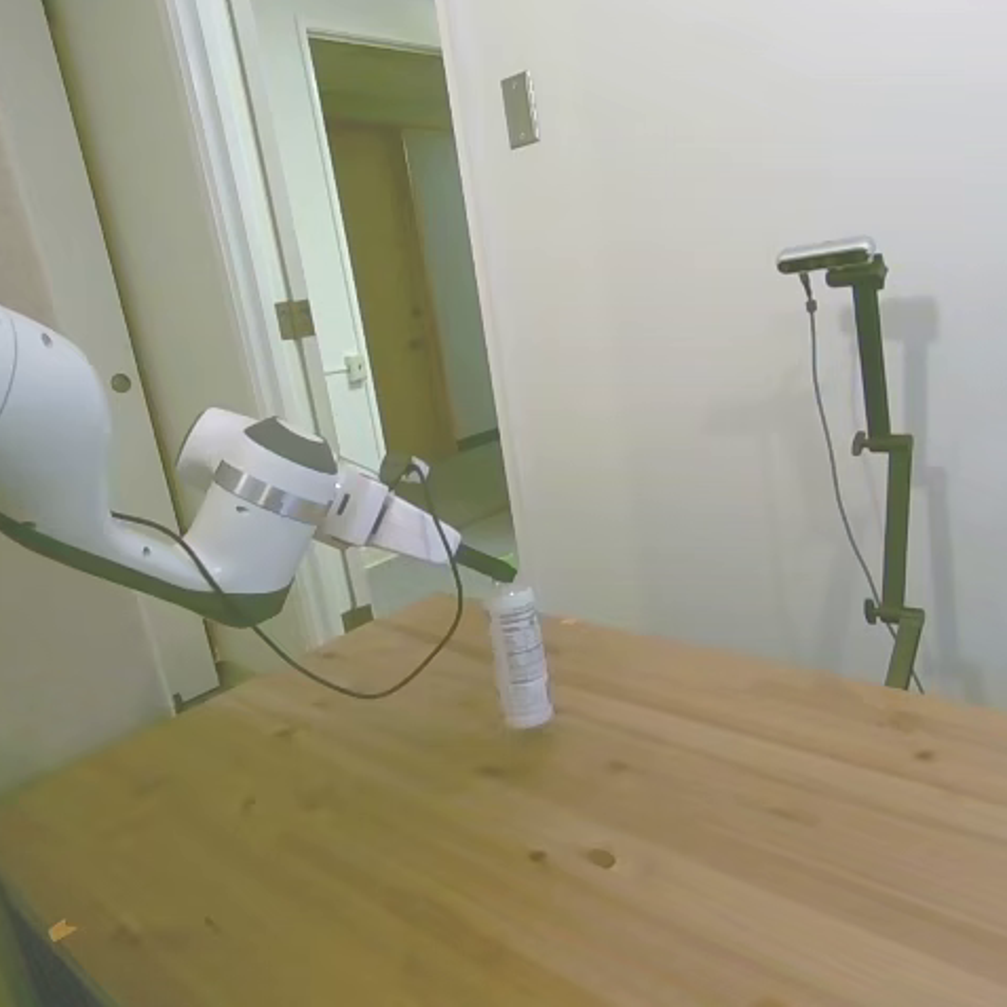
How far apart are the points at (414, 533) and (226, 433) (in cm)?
18.7
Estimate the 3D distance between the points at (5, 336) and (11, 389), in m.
0.031
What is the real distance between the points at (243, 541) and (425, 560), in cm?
16.6
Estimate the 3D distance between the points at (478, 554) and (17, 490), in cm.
44.1
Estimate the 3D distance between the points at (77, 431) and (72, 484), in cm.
3.8
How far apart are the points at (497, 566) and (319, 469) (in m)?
0.250
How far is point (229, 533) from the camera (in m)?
0.686
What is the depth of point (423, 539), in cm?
78.0
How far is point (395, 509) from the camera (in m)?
0.777
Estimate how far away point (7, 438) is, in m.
0.495
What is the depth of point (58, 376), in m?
0.512
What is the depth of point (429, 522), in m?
0.782
